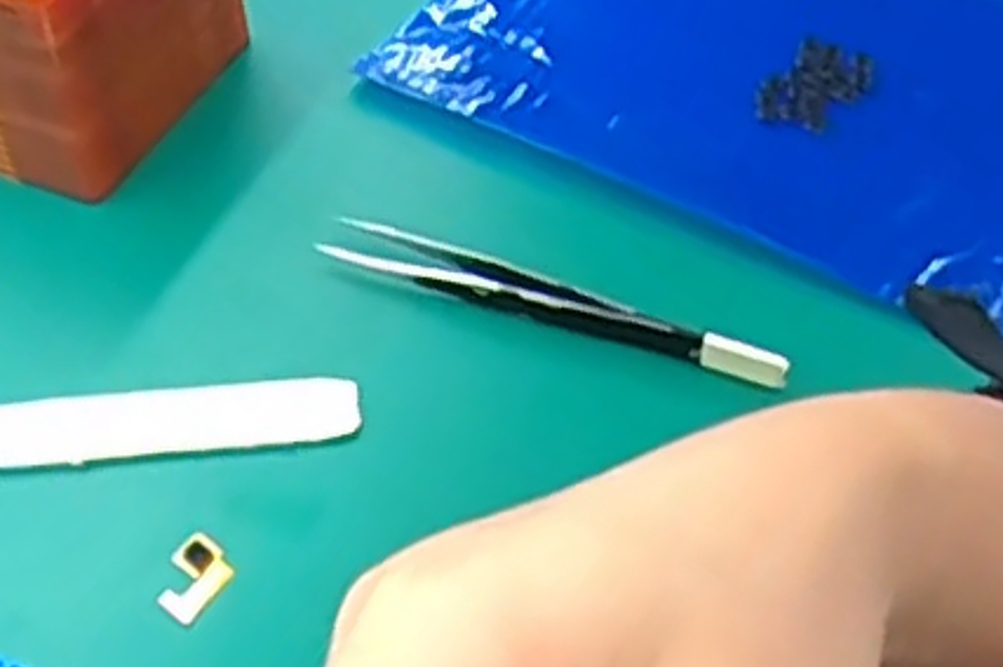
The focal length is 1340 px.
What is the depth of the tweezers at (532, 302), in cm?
35.5
